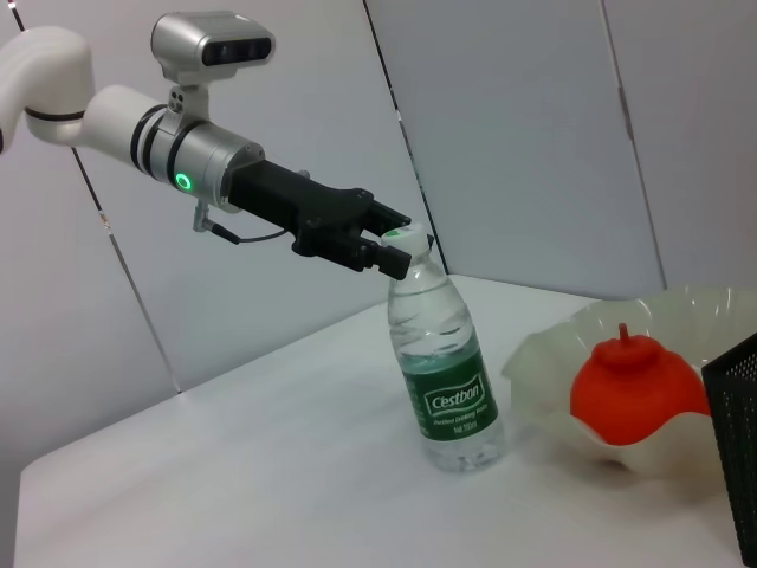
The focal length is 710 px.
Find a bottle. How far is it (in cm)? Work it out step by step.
Pixel: (448, 368)
Opposite edges: (400, 227), (473, 468)
Size in pixels = √((473 - 400)² + (468 - 227)²) = 252 px
True size ≈ 18.2 cm
Depth = focal length · true size / size in pixels = 710 · 18.2 / 252 = 51.3 cm
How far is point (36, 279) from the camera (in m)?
0.833
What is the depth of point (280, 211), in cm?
49.2
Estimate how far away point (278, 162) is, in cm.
91.4
